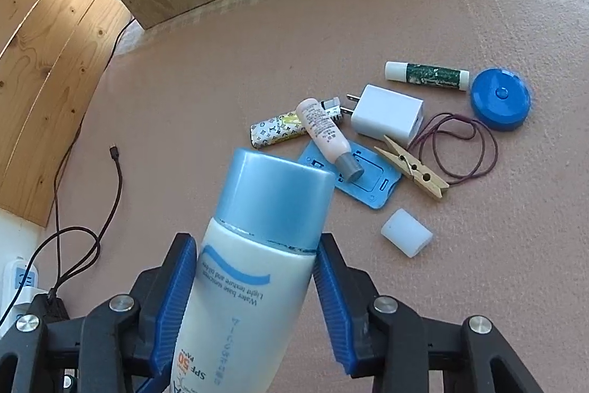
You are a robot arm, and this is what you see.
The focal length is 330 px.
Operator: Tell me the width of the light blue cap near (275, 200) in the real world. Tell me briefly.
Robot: Maybe 3.7 cm.
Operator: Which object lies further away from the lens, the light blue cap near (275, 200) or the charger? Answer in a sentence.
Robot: The charger is farther.
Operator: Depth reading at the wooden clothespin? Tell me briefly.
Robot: About 20.8 cm from the camera.
